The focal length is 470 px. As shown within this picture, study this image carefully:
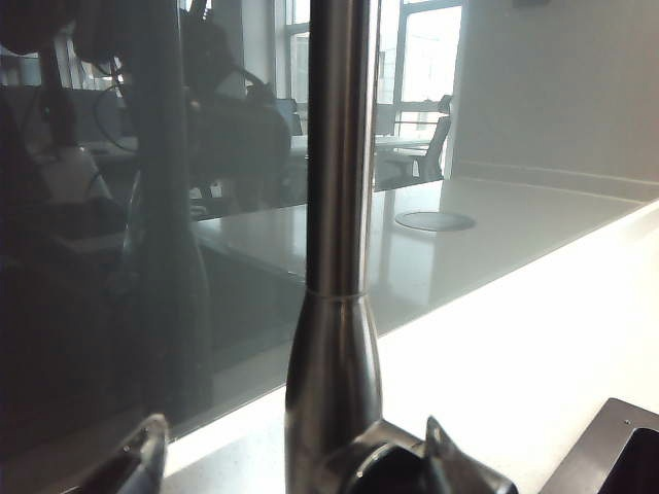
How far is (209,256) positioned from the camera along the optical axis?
0.231 m

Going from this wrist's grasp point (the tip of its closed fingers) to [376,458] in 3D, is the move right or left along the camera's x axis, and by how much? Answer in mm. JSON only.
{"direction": "right", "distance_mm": 23}

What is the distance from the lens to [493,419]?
0.341 metres

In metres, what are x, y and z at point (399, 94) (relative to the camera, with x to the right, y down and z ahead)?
(0.041, -0.105, 0.317)

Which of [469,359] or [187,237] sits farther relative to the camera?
[469,359]

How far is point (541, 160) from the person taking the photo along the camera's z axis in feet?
1.664

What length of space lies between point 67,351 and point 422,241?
10.32 inches

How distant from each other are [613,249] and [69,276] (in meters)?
0.726

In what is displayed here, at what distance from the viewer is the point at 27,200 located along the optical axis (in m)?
0.170

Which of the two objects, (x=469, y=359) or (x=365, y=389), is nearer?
(x=365, y=389)

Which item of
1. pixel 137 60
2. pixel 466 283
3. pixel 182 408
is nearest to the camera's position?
pixel 137 60

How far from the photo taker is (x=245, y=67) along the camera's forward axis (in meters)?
0.225

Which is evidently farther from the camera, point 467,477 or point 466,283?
point 466,283

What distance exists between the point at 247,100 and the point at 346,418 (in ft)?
0.508

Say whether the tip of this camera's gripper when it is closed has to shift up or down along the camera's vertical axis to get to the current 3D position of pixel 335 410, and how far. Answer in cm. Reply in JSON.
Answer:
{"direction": "down", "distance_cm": 2.5}

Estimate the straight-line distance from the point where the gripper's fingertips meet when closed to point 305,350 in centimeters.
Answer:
8.7

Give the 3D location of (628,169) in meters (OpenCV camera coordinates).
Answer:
(0.461, -0.126, 0.747)

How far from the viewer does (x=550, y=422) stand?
0.338m

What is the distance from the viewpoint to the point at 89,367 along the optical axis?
7.81 inches

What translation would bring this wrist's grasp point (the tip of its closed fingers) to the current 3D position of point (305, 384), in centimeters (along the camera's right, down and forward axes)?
(-0.4, 1.6, 8.9)

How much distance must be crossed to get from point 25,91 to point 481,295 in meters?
0.380

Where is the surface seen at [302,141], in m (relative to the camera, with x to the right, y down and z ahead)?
(-0.020, -0.060, 0.263)

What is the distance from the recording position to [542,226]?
54.6cm

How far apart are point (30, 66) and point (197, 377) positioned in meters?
0.154

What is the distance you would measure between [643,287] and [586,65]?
29.5cm

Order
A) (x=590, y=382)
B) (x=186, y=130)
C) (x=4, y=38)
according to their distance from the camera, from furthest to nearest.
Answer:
(x=590, y=382), (x=186, y=130), (x=4, y=38)

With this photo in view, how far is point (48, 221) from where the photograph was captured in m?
0.176
